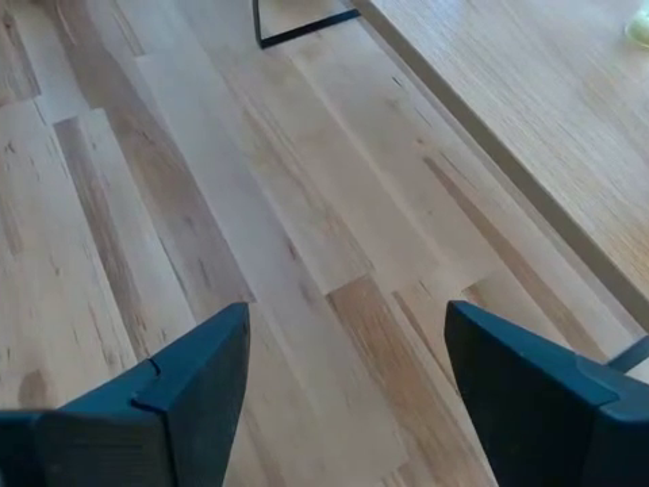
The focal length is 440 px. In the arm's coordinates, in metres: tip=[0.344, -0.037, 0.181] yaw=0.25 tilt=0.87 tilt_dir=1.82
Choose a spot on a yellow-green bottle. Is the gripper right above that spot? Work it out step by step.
Yellow-green bottle: at (648, 25)
Spot straight below the gripper: (330, 422)
Error right in the picture ≈ 0.161 m
Error up in the picture ≈ 0.169 m
Picture right, in the arm's axes = (cos(yaw), sin(yaw)) = (cos(0.25), sin(0.25)) = (0.969, 0.247)
Picture up, in the arm's axes = (-sin(yaw), cos(yaw)) = (-0.247, 0.969)
Move = error right · picture right + error up · picture up = 0.161 · (0.969, 0.247) + 0.169 · (-0.247, 0.969) = (0.114, 0.204) m
Target = tip + move = (0.344, -0.037) + (0.114, 0.204) = (0.458, 0.167) m
Length of the move = √(0.114² + 0.204²) = 0.234 m
Lined up (within 0.02 m)? 0.234 ≥ 0.02, so no
